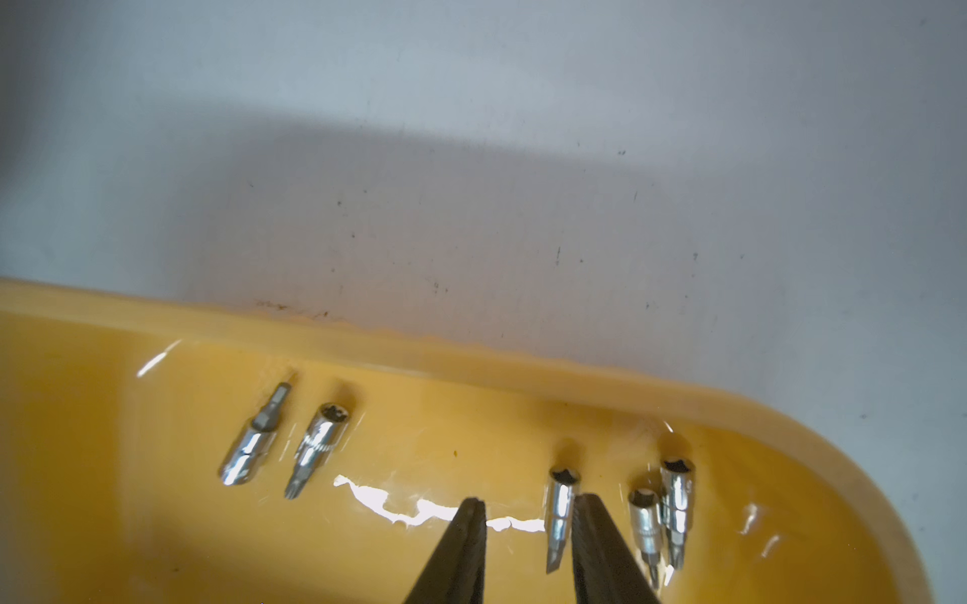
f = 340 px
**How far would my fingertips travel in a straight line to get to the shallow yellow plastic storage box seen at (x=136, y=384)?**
about 6.0 in

